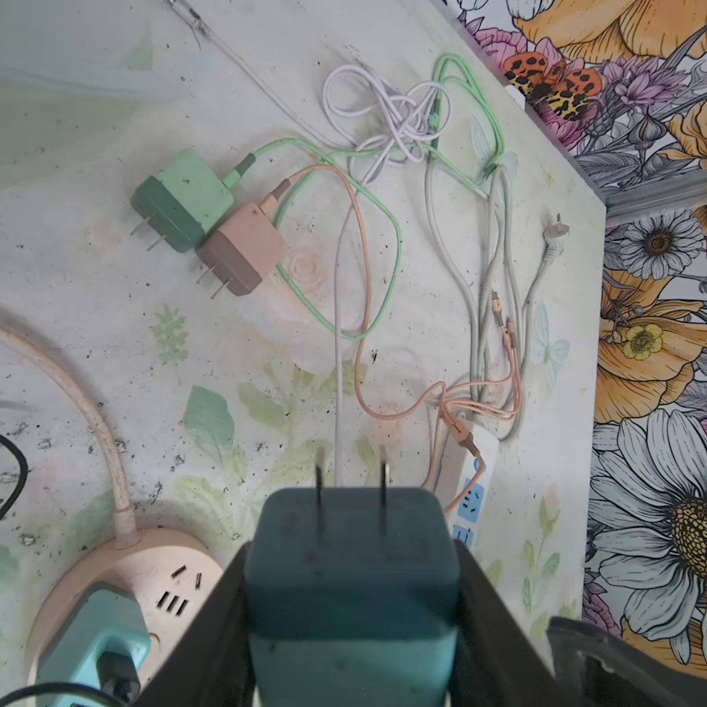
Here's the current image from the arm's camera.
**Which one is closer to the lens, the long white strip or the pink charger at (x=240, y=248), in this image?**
pink charger

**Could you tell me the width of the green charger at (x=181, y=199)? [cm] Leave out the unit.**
4.9

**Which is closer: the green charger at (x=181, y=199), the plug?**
plug

